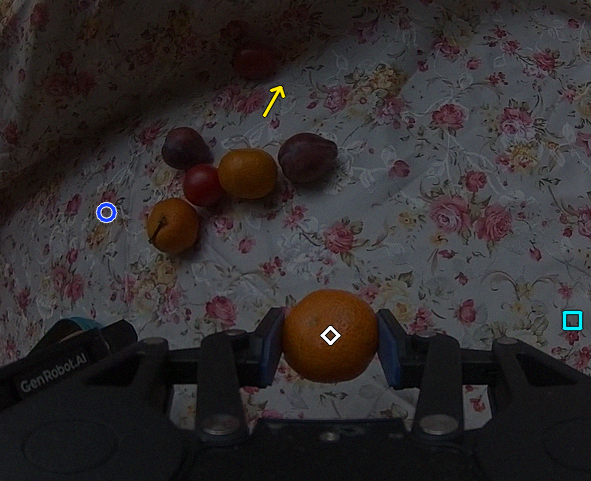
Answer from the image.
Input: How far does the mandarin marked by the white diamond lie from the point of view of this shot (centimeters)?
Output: 11.5 cm
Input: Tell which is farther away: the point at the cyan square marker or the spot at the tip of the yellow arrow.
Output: the spot at the tip of the yellow arrow
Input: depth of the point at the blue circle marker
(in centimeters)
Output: 33.4 cm
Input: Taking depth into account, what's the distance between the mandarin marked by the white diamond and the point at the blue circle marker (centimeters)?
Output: 30.0 cm
